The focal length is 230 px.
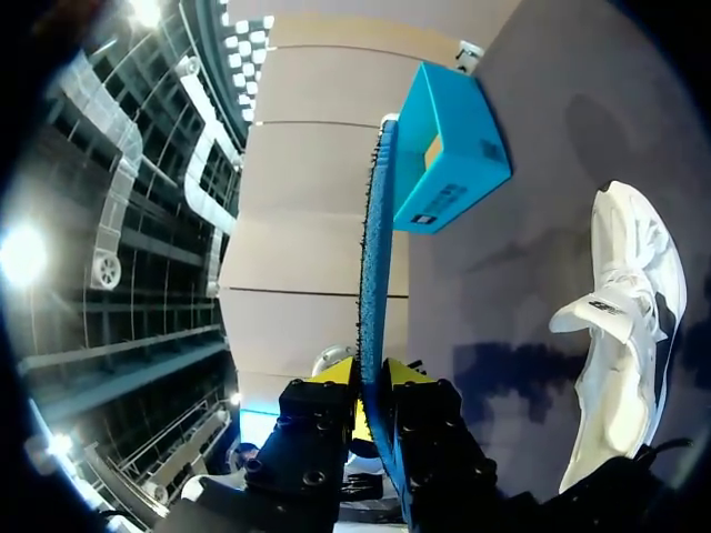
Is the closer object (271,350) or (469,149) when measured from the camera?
(469,149)

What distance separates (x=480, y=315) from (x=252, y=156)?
195.0 centimetres

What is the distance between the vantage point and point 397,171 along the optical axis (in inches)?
27.32

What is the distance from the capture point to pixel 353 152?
5.601ft

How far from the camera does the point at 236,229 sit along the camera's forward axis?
1.589 meters

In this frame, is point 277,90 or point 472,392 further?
point 277,90

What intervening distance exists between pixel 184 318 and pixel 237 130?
515.7cm

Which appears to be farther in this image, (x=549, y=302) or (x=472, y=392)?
(x=472, y=392)

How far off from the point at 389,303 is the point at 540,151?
1.452m

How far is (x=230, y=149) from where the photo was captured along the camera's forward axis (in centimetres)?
491.9

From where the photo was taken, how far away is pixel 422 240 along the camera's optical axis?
0.750 metres

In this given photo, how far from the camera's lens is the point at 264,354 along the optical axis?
5.328 ft

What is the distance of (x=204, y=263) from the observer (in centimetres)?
530.0

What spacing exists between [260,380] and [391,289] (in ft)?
4.393

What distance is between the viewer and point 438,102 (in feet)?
1.056

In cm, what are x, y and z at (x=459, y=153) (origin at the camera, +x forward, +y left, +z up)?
(30.9, -13.6, 18.4)

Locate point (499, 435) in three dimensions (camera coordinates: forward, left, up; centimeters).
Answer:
(29.6, -22.9, -29.1)

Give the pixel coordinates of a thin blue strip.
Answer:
[377,268]
